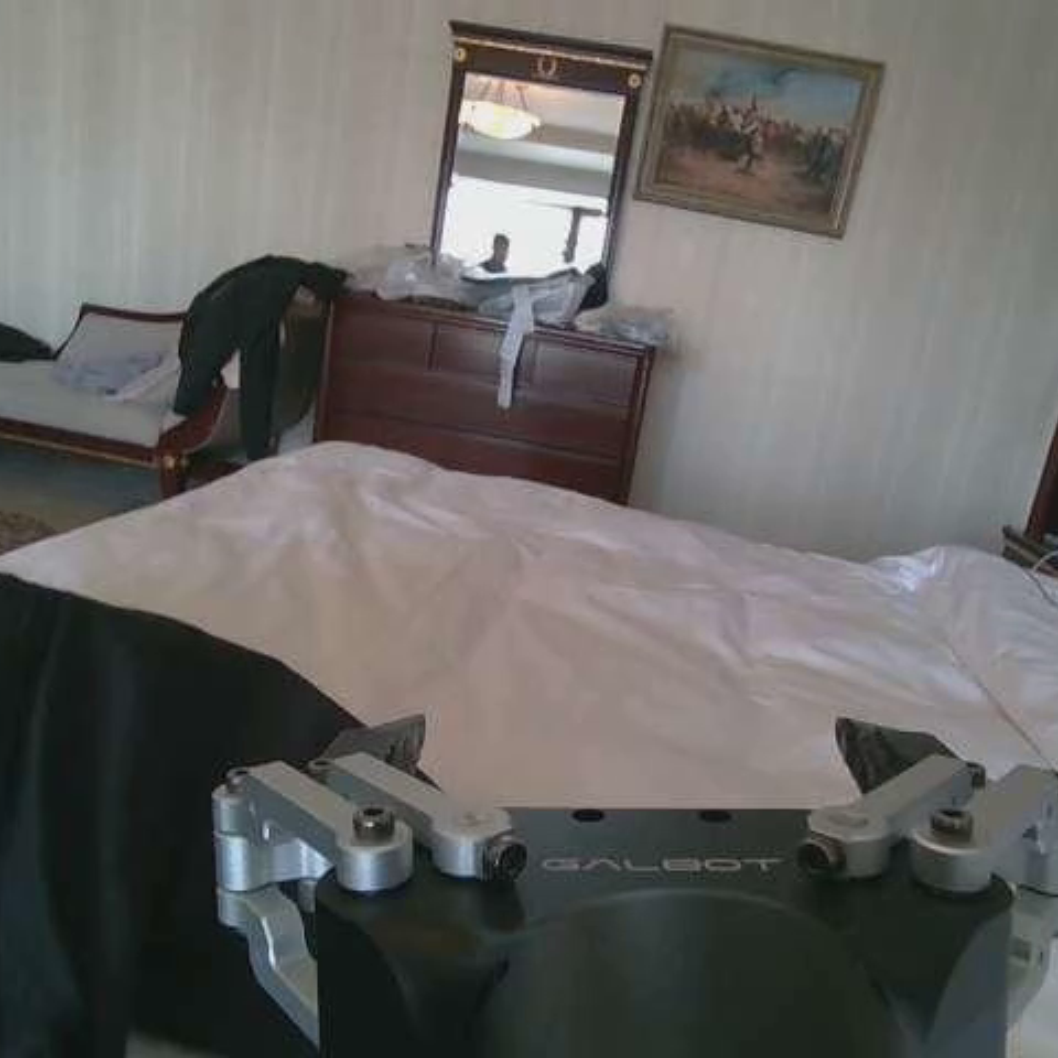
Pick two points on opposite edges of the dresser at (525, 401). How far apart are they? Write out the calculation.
Real size: about 114.3 cm
Opposite edges: (327, 361), (640, 425)
Apparent size = sqrt((640 - 327)^2 + (425 - 361)^2) = 319 px
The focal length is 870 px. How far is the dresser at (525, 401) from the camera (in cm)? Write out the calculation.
Distance = focal length * real size / apparent size = 870 * 114.3 / 319 = 311.7 cm
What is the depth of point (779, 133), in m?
3.210
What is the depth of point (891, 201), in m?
3.233
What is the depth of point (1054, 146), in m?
3.136
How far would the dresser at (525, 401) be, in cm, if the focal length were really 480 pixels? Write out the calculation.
Distance = focal length * real size / apparent size = 480 * 114.3 / 319 = 172.0 cm
